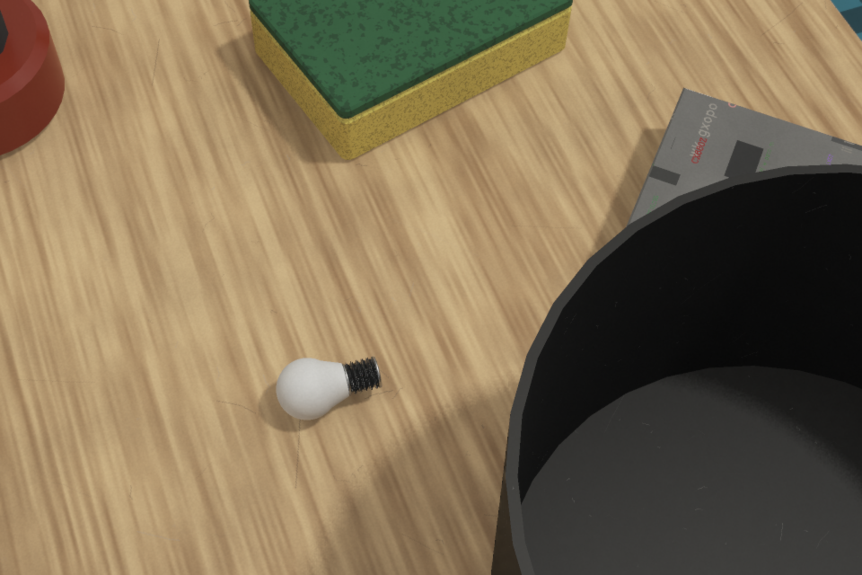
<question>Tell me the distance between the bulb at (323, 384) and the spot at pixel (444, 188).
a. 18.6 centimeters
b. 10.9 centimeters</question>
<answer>b</answer>
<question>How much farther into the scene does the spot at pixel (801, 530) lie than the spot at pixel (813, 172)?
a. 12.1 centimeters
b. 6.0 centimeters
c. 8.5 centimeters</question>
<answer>b</answer>
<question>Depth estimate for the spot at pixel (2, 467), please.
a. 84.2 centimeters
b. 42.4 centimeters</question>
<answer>b</answer>
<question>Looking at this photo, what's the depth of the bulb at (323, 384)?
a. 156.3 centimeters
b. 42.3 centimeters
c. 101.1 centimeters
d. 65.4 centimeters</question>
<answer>b</answer>
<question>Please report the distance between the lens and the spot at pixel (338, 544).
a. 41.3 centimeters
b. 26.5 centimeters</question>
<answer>a</answer>
